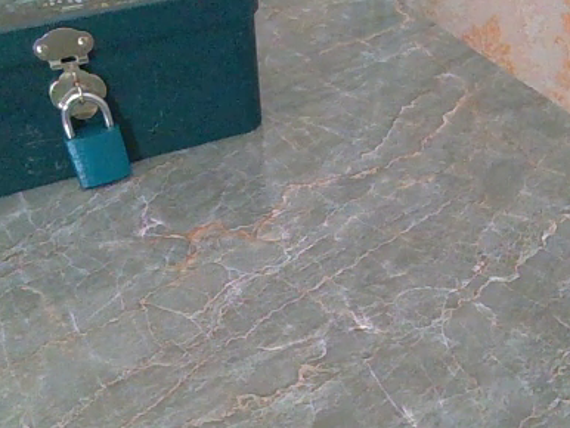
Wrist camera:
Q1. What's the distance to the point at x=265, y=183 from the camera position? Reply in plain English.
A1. 0.270 meters.

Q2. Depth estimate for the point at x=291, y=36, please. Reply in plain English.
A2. 0.384 meters, roughly.

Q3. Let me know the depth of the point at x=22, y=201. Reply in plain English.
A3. About 0.266 meters.

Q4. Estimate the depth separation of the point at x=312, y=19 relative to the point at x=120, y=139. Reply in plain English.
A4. by 0.135 meters

